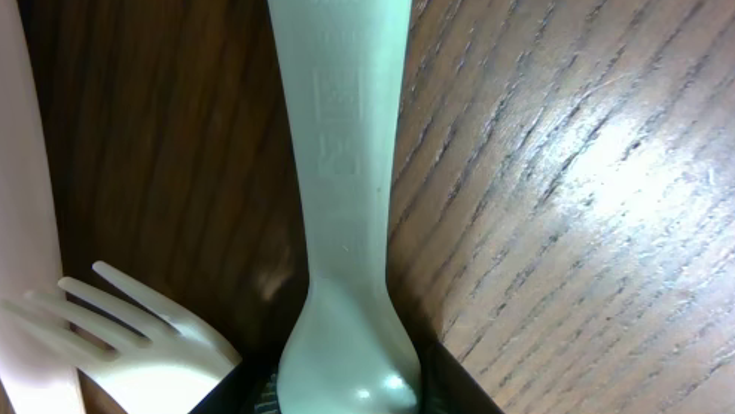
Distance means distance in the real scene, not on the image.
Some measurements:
The estimated distance from point (x=90, y=94) to point (x=48, y=125) is 0.01 m.
The estimated distance from point (x=656, y=365) to point (x=143, y=206) is 0.10 m.
The estimated distance from point (x=84, y=152) to point (x=607, y=392) is 0.11 m.
Of point (x=607, y=392) and point (x=84, y=152), the lower depth value goes to point (x=84, y=152).
